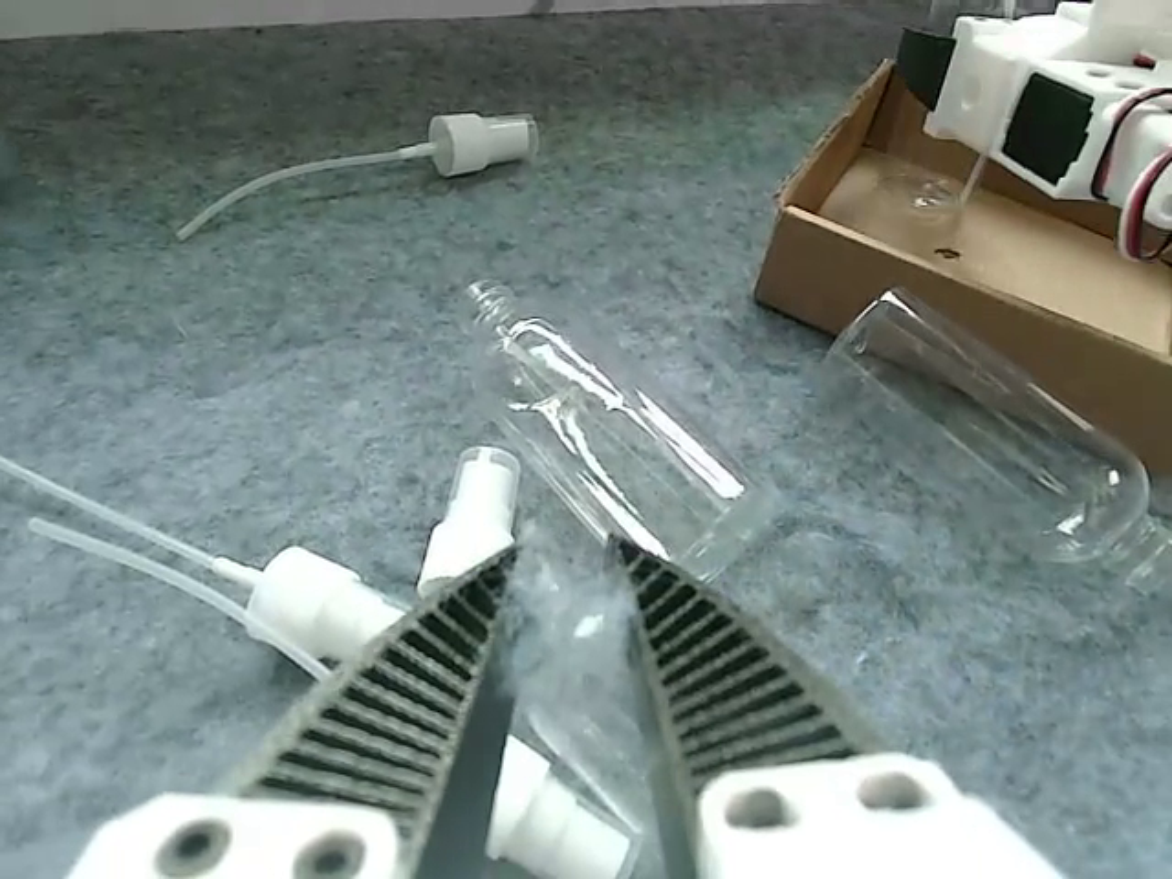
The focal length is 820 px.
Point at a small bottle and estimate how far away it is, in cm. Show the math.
Location: (641, 477)
Edge pixels: (485, 343), (736, 557)
Span in pixels = sqrt((736 - 485)^2 + (557 - 343)^2) = 330 px
Actual span ≈ 11.0 cm
Distance = focal length * actual span / span in pixels = 820 * 11.0 / 330 = 27.3 cm
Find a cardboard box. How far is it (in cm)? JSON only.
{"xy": [1031, 273], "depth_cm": 34.8}
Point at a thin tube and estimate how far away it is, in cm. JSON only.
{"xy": [422, 151], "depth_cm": 32.9}
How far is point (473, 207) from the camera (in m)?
0.328
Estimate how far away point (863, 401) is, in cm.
27.9
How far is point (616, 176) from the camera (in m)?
0.357
